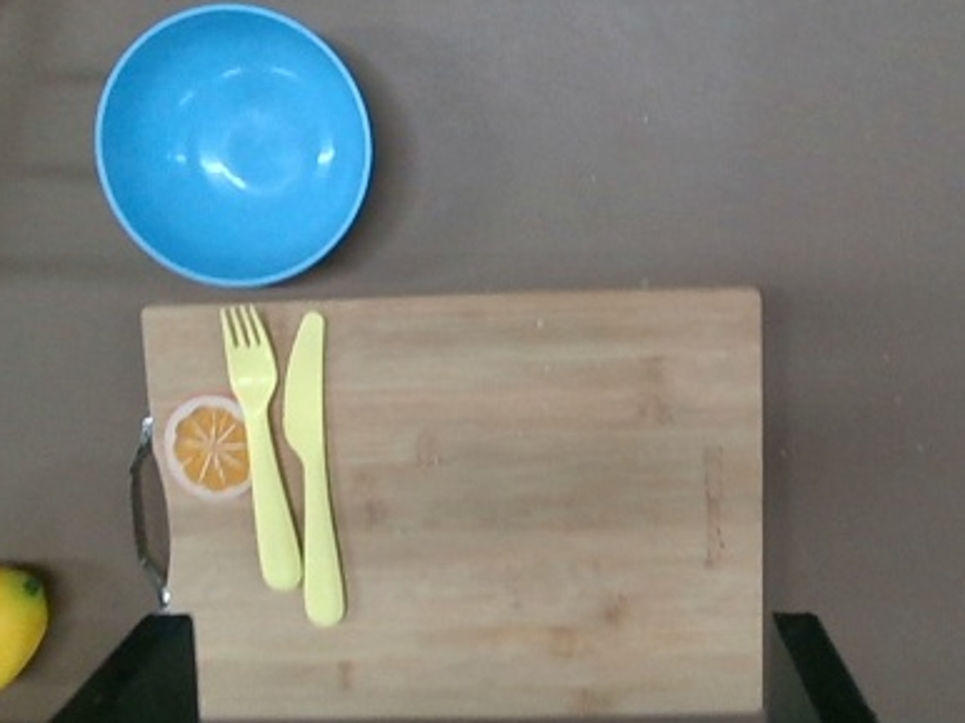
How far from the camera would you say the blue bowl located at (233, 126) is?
~50.3 centimeters
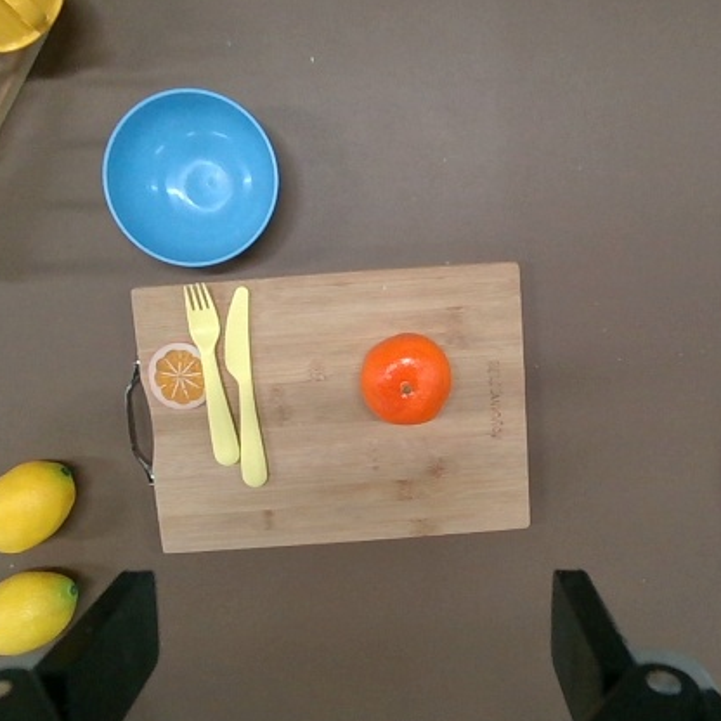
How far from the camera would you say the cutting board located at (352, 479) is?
~58.9 centimeters
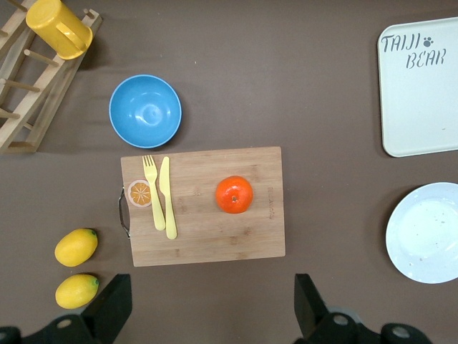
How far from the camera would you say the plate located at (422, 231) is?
~60.8 centimeters
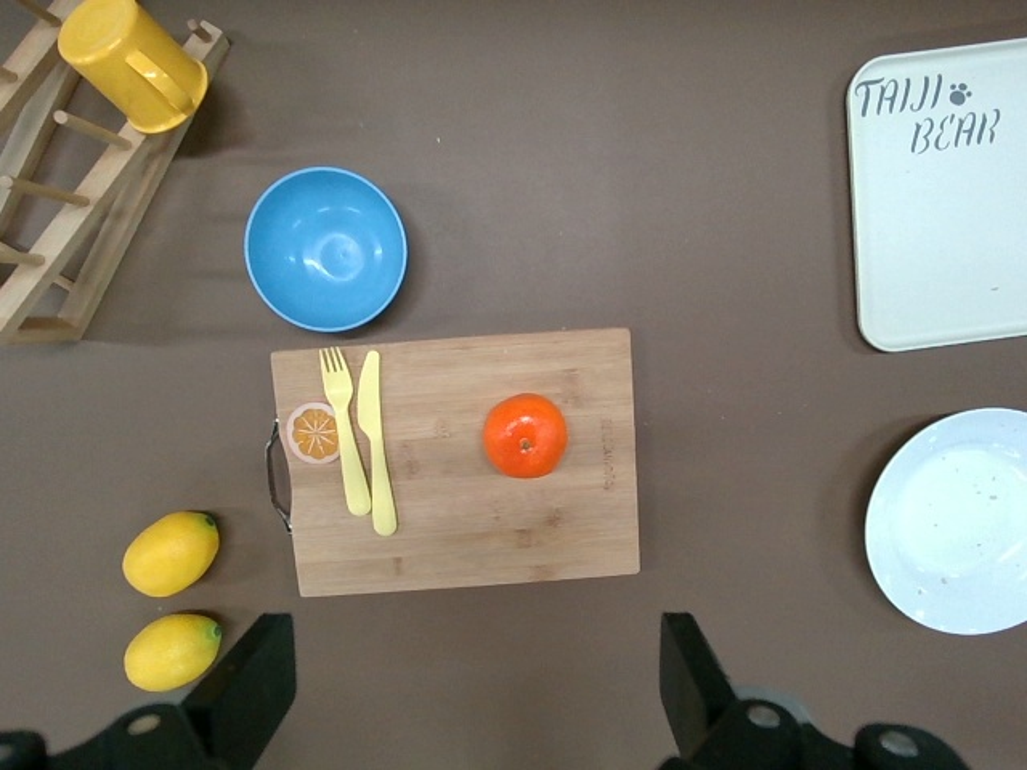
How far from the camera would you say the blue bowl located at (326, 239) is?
~55.3 centimeters
